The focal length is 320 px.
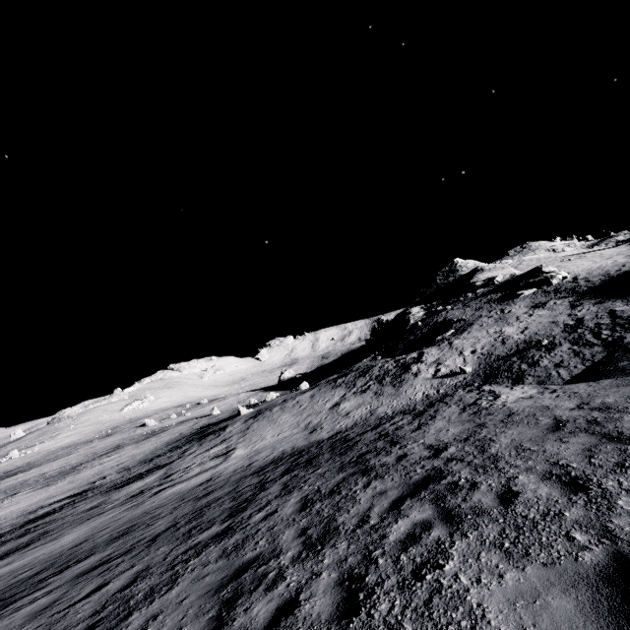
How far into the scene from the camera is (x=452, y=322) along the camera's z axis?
132 ft

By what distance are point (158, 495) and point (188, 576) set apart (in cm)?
1119

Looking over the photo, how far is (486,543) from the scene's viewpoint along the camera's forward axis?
14.8 feet

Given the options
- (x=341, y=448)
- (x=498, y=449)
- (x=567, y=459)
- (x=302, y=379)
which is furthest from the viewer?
(x=302, y=379)

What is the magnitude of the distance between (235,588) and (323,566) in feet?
5.46

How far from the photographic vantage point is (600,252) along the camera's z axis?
172ft

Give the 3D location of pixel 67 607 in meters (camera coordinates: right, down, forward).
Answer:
(-5.42, 6.41, 6.89)

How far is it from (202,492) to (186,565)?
23.2ft

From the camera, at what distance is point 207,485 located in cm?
1456

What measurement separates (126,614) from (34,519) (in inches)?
762

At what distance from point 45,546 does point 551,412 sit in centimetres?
1941

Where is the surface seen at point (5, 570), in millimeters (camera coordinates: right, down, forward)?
(-11149, 9199, 11344)

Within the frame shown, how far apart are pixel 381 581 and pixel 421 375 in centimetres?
1973

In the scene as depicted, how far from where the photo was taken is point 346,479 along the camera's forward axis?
9.05 meters

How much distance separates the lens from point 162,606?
5703 mm

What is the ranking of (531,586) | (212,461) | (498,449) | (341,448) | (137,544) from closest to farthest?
(531,586) → (498,449) → (137,544) → (341,448) → (212,461)

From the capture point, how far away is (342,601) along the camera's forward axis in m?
4.30

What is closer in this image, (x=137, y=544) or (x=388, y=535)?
(x=388, y=535)

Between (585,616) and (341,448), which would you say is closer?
(585,616)

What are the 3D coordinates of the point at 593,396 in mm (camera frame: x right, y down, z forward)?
(8683, 2536, 9836)

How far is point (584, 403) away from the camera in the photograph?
931 cm

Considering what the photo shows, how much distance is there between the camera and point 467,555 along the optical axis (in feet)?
14.5

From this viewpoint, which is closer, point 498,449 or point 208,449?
point 498,449
